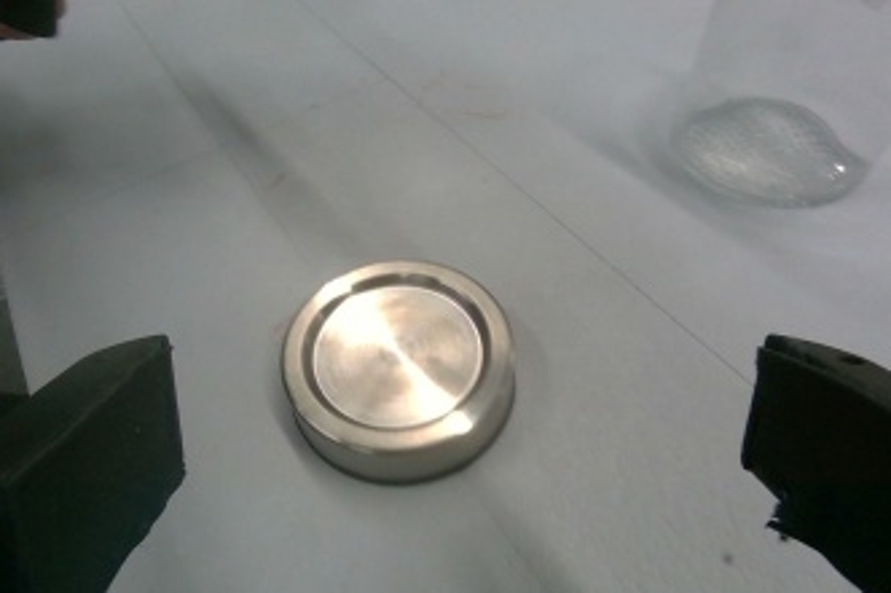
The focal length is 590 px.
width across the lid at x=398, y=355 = 3 in
